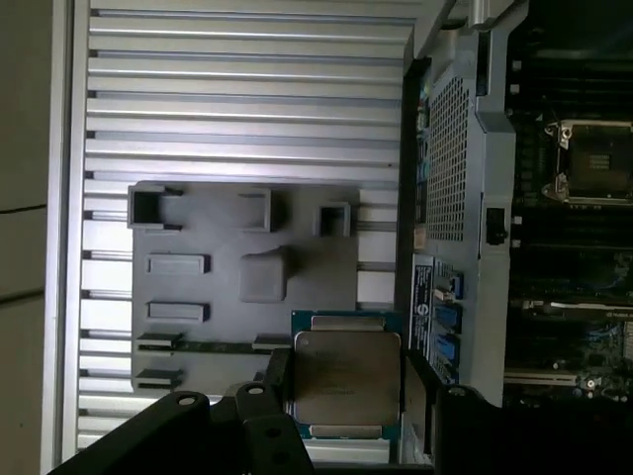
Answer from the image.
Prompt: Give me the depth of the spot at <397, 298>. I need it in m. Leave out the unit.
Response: 0.364

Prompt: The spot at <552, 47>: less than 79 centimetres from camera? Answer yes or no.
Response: yes

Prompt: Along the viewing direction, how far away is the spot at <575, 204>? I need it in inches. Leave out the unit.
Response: 13.9

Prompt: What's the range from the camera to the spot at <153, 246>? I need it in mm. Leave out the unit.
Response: 375

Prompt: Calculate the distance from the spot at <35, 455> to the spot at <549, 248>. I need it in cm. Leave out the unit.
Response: 163.5

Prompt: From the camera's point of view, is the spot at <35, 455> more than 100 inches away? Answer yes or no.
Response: no

